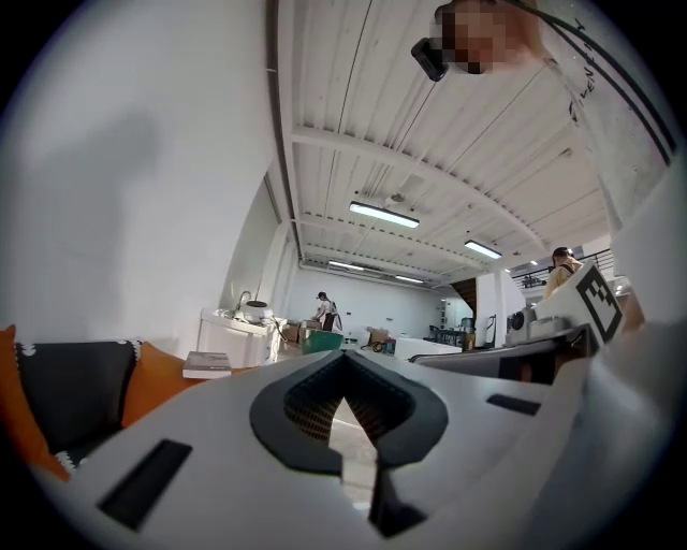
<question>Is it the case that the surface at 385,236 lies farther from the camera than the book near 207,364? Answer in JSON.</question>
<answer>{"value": true}</answer>
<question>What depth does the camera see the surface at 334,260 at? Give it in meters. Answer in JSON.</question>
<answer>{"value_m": 4.81}</answer>
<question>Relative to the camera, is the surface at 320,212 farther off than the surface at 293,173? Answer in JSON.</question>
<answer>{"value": true}</answer>
